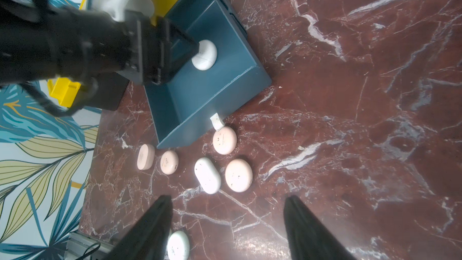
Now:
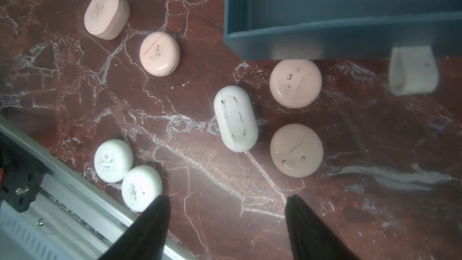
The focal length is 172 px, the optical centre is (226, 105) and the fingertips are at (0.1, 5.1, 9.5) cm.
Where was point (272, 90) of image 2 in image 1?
[216, 150]
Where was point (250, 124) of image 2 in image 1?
[213, 173]
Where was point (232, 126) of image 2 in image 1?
[202, 179]
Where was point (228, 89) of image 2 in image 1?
[198, 161]
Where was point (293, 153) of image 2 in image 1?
[233, 177]
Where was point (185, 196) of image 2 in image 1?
[202, 242]
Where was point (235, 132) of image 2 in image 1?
[205, 181]
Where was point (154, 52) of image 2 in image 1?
[165, 162]
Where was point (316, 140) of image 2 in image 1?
[243, 163]
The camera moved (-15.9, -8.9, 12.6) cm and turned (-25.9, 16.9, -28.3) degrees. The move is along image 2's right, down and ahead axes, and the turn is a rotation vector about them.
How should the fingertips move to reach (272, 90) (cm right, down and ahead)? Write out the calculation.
In image 1: (216, 150)
Lens distortion: small
With the camera's turn undone = (216, 150) rotated by (25.9, -16.9, 28.3) degrees = (162, 50)
Parallax in x = 162 - 272 = -110 px
Pixels from centre = 162 - 226 = -64 px
Depth = (focal length * move right - pixels from centre * move ahead) / parallax = (172 * (-15.9) - (-64) * 12.6) / (-110) = (-2734.8 - (-806.4)) / (-110) = -1928.4 / (-110) = 17.5 cm
Right of the camera = (x - centre x) * depth / focal length = (272 - 226) * 17.5 / 172 = 4.7 cm
Down from the camera = (y - centre y) * depth / focal length = (90 - 105) * 17.5 / 172 = -1.5 cm
Offset = (right, down, depth) - fingertips = (4.7, -1.5, 17.5) - (0.1, 5.1, 9.5) = (4.6, -6.6, 8.0) cm
If I closed now, would that point be between the fingertips? no
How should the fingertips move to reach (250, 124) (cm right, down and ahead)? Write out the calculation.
In image 1: (213, 173)
Lens distortion: small
With the camera's turn undone = (213, 173) rotated by (25.9, -16.9, 28.3) degrees = (150, 69)
Parallax in x = 150 - 250 = -100 px
Pixels from centre = 150 - 226 = -76 px
Depth = (focal length * move right - pixels from centre * move ahead) / parallax = (172 * (-15.9) - (-76) * 12.6) / (-100) = (-2734.8 - (-957.6)) / (-100) = -1777.2 / (-100) = 17.8 cm
Right of the camera ~ 2.5 cm
Down from the camera ~ 1.8 cm
Offset = (right, down, depth) - fingertips = (2.5, 1.8, 17.8) - (0.1, 5.1, 9.5) = (2.4, -3.3, 8.3) cm
If I closed now, would that point be between the fingertips? no
